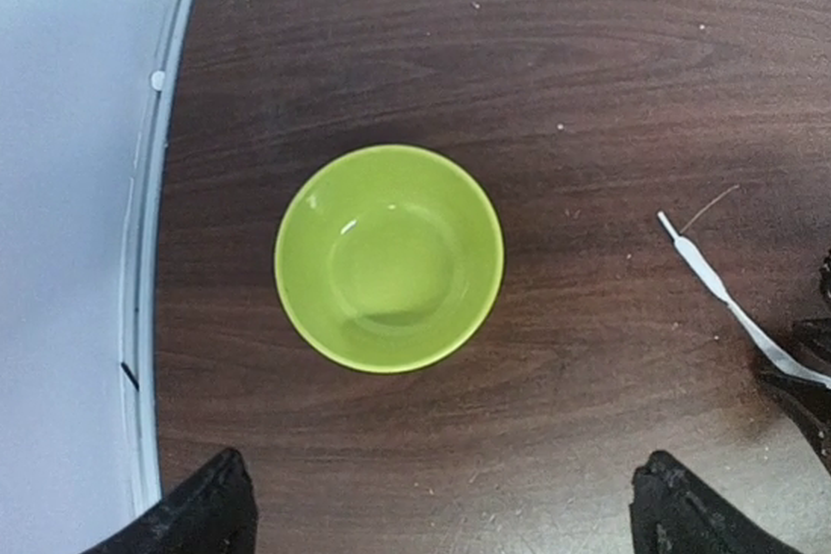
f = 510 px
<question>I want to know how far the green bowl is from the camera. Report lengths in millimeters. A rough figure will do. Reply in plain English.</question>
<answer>I'd estimate 289 mm.</answer>
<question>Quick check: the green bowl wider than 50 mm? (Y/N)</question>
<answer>Y</answer>
